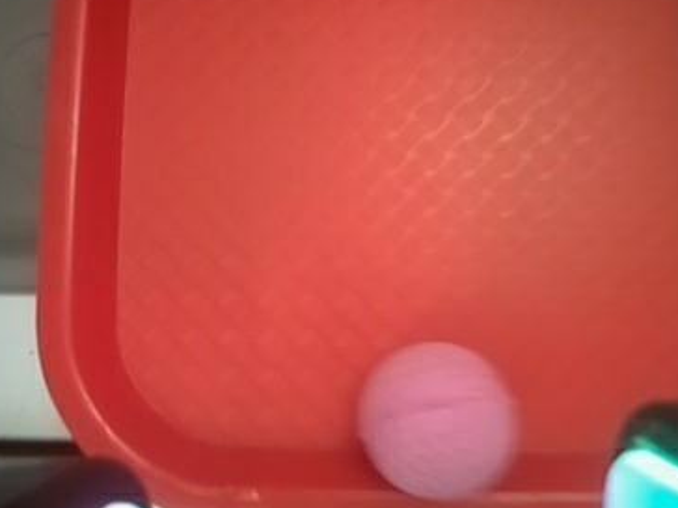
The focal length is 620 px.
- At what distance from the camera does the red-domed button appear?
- No red-domed button in view.
